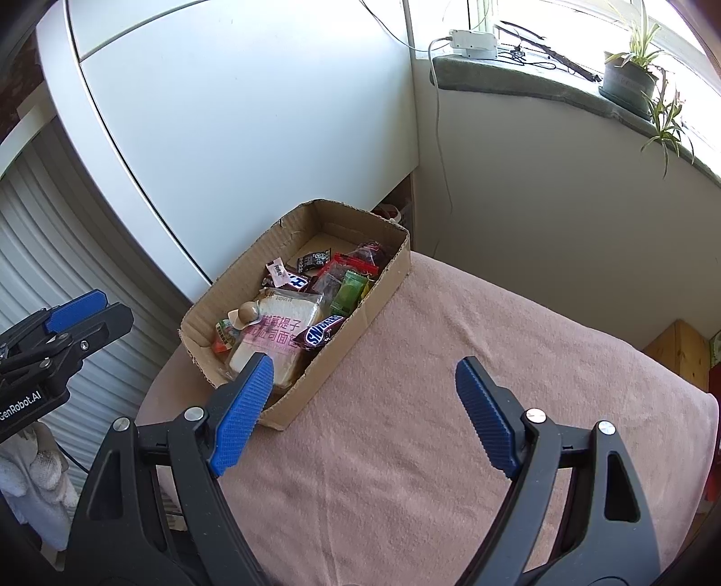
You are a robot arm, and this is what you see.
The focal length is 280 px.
Which of the windowsill at x=541, y=86 and the pink tablecloth at x=451, y=428 is the camera farther from?
Answer: The windowsill
Camera distance of the spot at pixel x=367, y=75?
Answer: 42.0 centimetres
Depth of the spot at pixel x=449, y=349 from the viewer?
Answer: 27.9 centimetres
How far back is the spot at pixel x=339, y=437 relative to the spot at pixel x=489, y=391, as seen by the camera?
Answer: 15.8 centimetres
